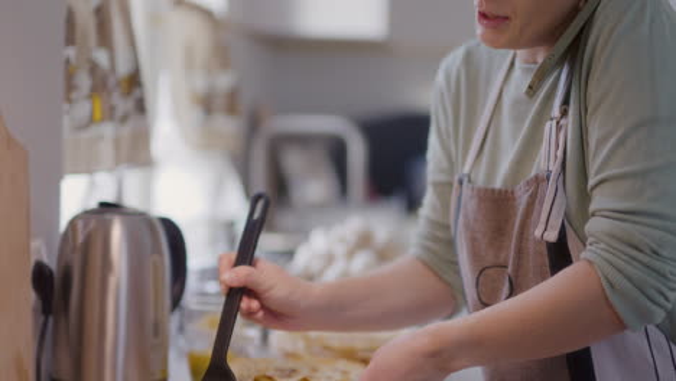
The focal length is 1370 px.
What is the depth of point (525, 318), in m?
1.533
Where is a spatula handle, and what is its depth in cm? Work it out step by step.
Position in the image: (240, 260)
Edge pixels: (214, 361), (262, 194)
Span in the image = √((262 - 214)² + (361 - 194)²) = 174 px
Actual span ≈ 22.8 cm
Distance = focal length · actual span / span in the image = 1370 · 22.8 / 174 = 179.5 cm
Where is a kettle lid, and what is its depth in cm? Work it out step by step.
Position in the image: (113, 209)
Edge pixels: (87, 211), (145, 214)
Span in the image = √((145 - 87)² + (214 - 211)²) = 58 px
Actual span ≈ 7.7 cm
Distance = focal length · actual span / span in the image = 1370 · 7.7 / 58 = 181.9 cm
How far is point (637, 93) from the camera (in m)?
1.540
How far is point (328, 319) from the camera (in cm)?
187.3
